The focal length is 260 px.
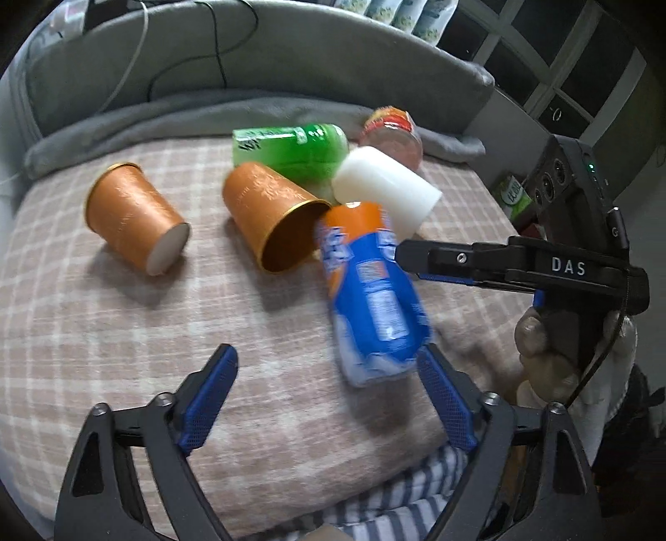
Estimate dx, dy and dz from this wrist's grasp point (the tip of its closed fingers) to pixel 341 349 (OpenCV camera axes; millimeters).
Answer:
(8, 12, 29)

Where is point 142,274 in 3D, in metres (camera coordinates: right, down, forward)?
(-0.157, -0.002, 0.175)

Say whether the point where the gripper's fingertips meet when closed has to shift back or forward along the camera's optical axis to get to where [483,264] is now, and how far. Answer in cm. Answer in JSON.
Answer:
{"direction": "back", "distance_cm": 1.9}

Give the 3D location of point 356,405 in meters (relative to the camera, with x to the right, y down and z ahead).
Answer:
(0.021, 0.096, 0.175)

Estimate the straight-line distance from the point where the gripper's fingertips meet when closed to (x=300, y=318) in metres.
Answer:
0.072

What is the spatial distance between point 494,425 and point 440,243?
9.8 cm

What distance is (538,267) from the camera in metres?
0.086

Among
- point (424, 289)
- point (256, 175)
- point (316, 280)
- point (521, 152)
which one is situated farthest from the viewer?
point (521, 152)

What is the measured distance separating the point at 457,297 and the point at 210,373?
0.250 m

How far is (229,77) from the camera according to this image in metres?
0.252

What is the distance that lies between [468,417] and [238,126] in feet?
1.189

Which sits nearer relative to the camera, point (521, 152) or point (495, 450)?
point (495, 450)

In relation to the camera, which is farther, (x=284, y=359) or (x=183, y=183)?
(x=183, y=183)

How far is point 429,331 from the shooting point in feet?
0.498

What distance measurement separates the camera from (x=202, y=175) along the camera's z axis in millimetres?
245

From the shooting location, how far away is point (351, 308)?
0.159 meters

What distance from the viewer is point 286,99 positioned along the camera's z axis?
29.2 cm

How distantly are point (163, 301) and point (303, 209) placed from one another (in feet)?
0.454

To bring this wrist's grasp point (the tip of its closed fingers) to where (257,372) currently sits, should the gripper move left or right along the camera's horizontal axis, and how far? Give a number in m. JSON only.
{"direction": "left", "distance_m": 0.050}

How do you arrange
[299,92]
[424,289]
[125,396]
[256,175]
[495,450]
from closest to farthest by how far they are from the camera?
[495,450]
[125,396]
[256,175]
[424,289]
[299,92]

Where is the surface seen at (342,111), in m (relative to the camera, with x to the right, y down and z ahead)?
(0.020, -0.241, 0.318)

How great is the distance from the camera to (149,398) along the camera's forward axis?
0.437 feet

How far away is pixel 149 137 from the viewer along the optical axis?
24.3 centimetres

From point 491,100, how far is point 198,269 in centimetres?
60.2

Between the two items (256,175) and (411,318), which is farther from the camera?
(256,175)

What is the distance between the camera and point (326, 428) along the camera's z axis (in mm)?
160

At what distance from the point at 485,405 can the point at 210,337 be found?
0.572ft
